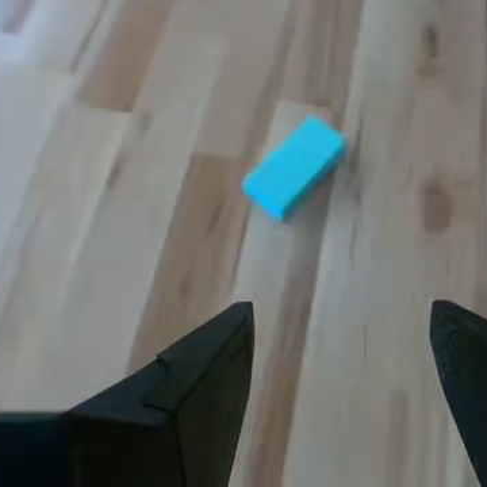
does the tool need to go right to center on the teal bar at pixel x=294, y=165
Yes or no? no
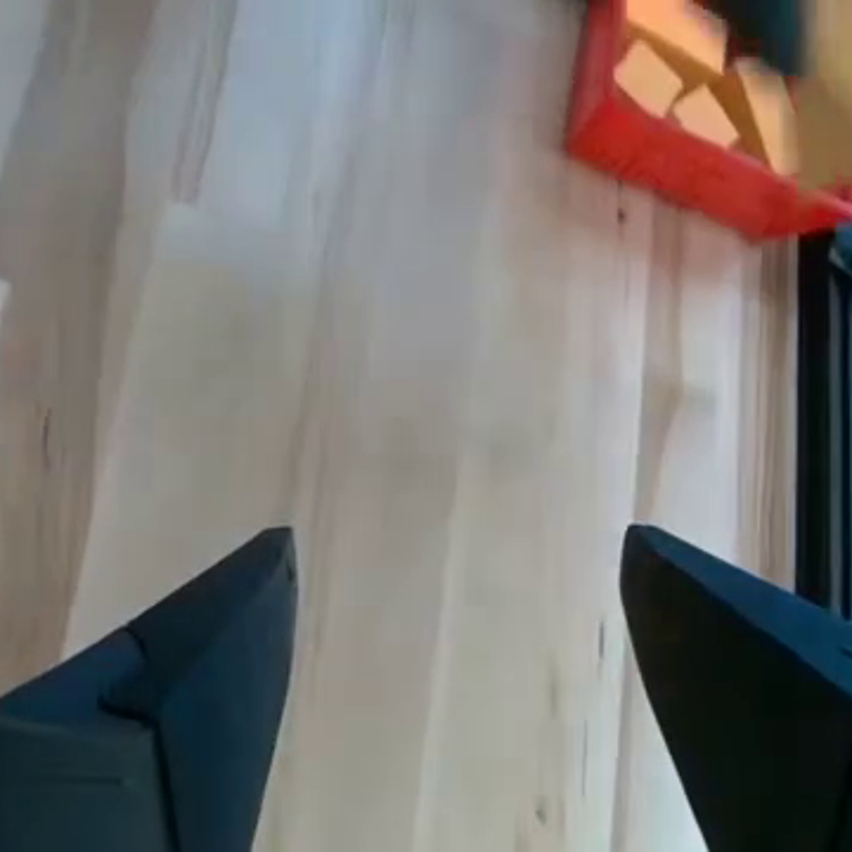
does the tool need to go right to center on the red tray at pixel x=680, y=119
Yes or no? yes
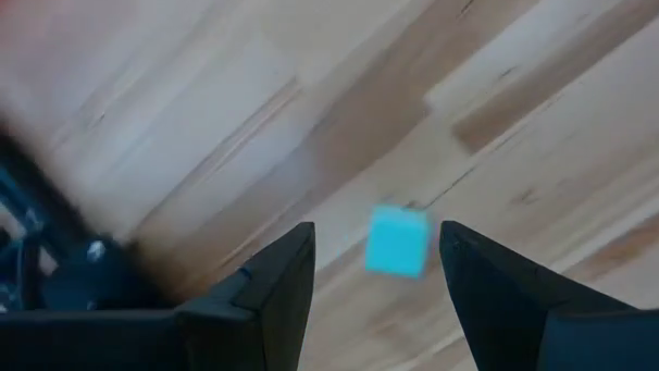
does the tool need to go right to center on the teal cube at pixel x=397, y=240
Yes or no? yes
